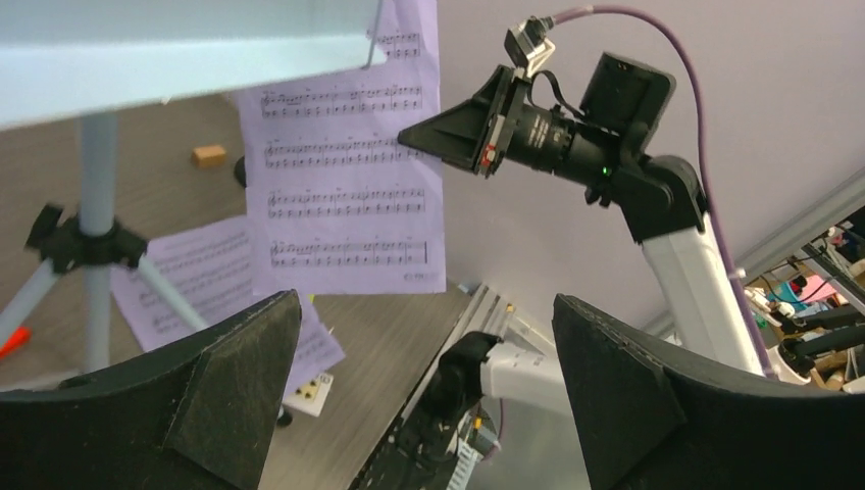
**Align with the tripod leg located at (x=34, y=290): left or right?**
Left

**So is the sheet-music page located at (x=344, y=191) left of the fingers, or right of them?**
Left

**Teleop check — nudging the hand 4.3 in forward, would it still be short of the sheet-music page located at (x=344, y=191)? Answer yes or no.**
Yes

**How far ahead of the fingertips is the tripod leg located at (x=34, y=290), measured along the gripper's pointing direction (inches)?**
Roughly 3.5 in

